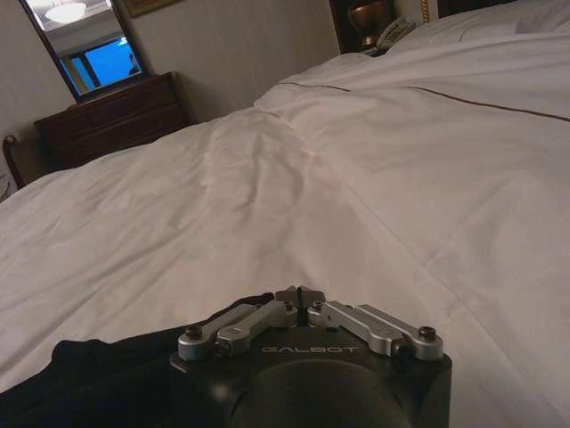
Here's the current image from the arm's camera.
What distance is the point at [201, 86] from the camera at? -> 328.9 cm
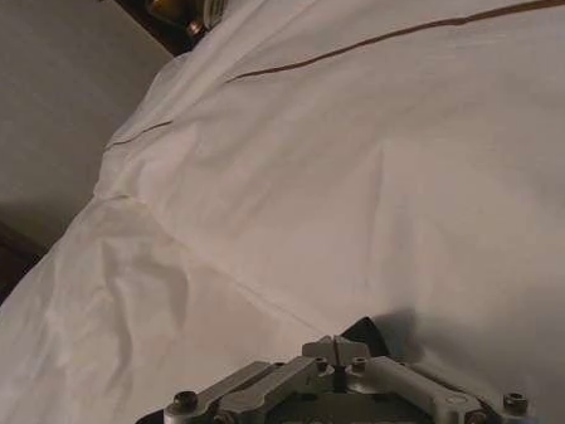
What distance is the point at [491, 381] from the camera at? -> 17.2 cm
